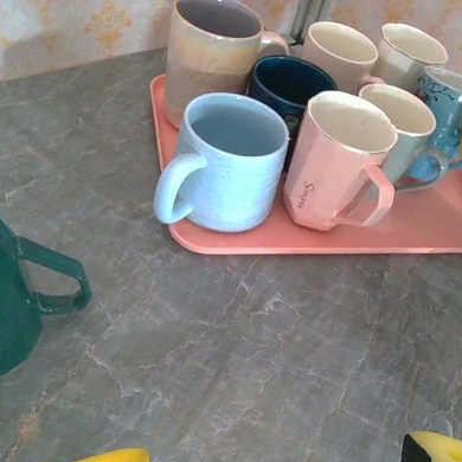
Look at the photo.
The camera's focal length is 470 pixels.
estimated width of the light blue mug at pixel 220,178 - 91 millimeters.
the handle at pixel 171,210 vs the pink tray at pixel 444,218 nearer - The handle.
